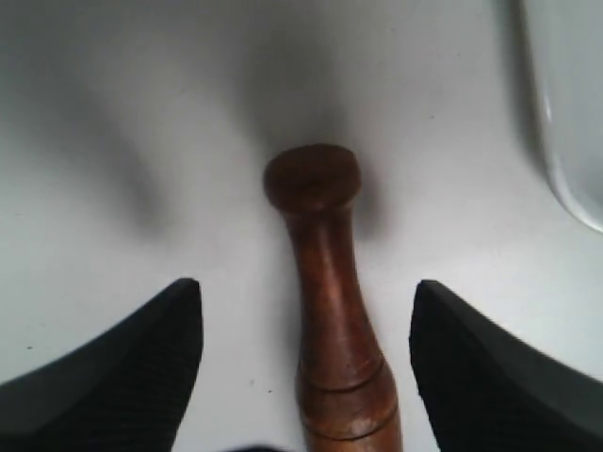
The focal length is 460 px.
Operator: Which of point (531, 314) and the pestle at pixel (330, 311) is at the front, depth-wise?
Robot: The pestle at pixel (330, 311) is the nearer one.
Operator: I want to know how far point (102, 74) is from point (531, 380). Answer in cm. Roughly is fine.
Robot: Just about 11 centimetres.
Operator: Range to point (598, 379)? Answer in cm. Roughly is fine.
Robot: Around 16 centimetres.
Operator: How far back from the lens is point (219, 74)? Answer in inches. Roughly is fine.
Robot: Maybe 5 inches.
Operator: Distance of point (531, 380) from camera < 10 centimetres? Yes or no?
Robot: Yes.
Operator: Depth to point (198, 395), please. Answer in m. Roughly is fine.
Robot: It's roughly 0.16 metres from the lens.
